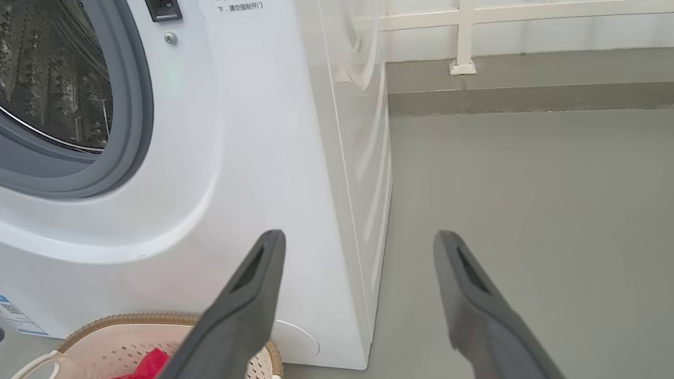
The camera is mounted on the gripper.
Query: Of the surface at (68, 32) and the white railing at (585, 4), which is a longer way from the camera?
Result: white railing at (585, 4)
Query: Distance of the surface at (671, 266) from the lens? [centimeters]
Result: 52.4
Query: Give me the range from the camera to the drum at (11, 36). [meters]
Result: 0.533
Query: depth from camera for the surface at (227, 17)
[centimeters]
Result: 22.6
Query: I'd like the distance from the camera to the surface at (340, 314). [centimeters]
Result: 40.0
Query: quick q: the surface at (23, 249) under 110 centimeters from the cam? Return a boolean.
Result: True
